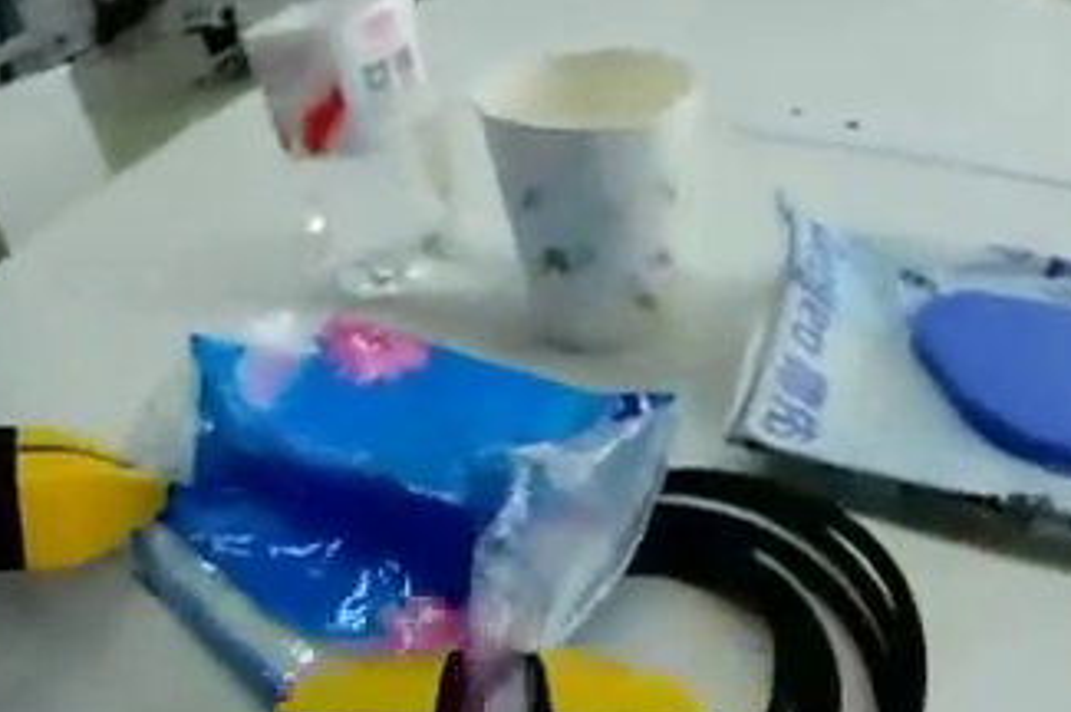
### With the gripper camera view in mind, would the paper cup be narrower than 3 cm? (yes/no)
no

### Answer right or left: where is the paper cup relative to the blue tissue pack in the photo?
right

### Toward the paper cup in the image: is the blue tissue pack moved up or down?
up

